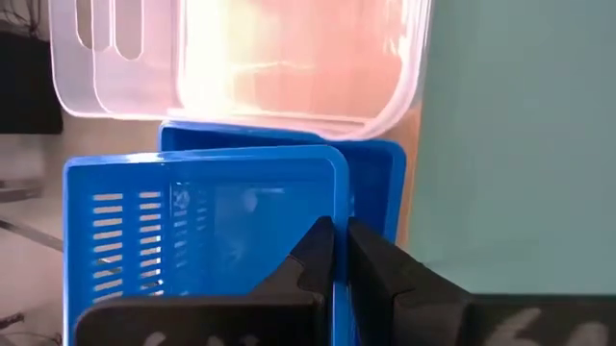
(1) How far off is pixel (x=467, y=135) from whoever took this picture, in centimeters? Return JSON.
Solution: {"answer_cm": 31.9}
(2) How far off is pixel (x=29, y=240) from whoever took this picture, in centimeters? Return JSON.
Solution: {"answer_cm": 216.0}
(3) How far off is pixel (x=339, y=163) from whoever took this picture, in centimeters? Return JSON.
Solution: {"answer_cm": 10.0}
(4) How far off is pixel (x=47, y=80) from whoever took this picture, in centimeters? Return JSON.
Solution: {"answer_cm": 187.1}
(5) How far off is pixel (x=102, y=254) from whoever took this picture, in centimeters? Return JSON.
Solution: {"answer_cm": 17.1}
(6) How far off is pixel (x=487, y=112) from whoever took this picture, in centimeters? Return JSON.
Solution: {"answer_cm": 30.9}
